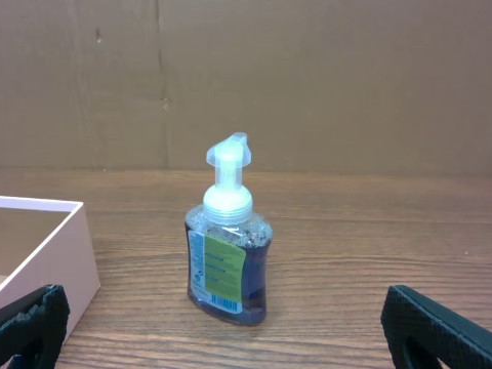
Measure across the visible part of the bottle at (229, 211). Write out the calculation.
True size ≈ 17.0 cm
Edge pixels: (229, 137), (229, 321)
Apparent size = 321 − 137 = 184 px
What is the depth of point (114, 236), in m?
0.441
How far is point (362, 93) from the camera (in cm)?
56.6
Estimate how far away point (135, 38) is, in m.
0.537
